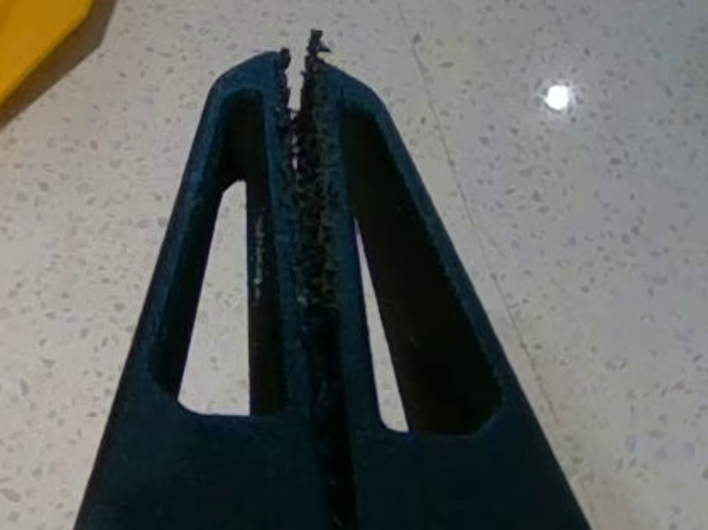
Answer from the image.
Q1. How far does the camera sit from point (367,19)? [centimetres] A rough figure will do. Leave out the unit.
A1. 39

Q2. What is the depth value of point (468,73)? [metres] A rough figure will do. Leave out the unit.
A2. 0.39

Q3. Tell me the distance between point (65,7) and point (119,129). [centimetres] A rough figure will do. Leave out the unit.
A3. 5

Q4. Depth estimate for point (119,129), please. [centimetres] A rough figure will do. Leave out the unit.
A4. 35

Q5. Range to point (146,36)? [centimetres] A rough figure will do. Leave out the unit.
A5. 37

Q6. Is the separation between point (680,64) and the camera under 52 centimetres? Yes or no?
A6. yes

